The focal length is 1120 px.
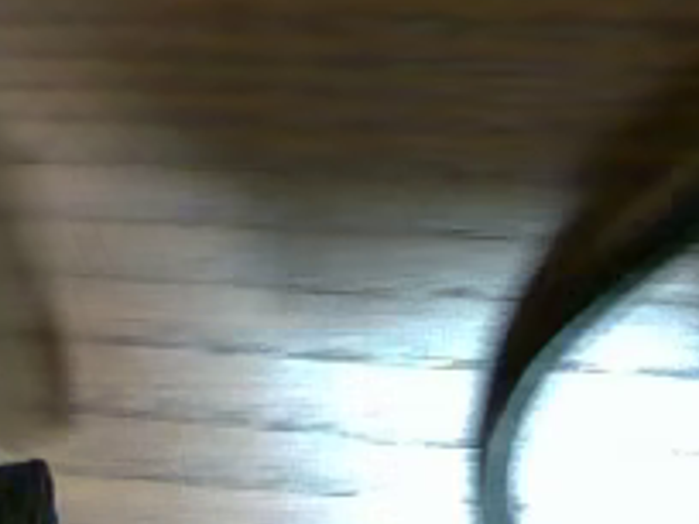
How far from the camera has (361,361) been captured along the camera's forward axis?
0.323 feet

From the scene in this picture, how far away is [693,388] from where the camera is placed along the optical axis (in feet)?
0.317

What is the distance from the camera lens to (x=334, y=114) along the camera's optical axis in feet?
0.285

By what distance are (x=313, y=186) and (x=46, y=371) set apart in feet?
0.102

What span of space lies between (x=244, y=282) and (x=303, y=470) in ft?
0.067

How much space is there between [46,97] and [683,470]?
6.4 cm

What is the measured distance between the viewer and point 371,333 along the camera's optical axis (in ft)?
0.318

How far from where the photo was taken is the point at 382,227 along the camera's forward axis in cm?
9.1

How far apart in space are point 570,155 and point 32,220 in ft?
0.146

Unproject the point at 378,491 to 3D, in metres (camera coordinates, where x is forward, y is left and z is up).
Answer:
(0.106, -0.003, -0.021)

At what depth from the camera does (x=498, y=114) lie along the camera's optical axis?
0.280 feet

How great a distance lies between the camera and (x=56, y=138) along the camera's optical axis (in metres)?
0.090

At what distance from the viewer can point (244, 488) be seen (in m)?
0.107

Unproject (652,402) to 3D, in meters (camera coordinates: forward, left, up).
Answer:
(0.098, -0.026, -0.012)

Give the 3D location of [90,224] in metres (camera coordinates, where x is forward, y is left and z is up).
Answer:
(0.094, 0.021, 0.003)

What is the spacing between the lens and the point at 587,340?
95 millimetres

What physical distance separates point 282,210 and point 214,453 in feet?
0.086

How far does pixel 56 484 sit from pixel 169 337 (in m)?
0.021
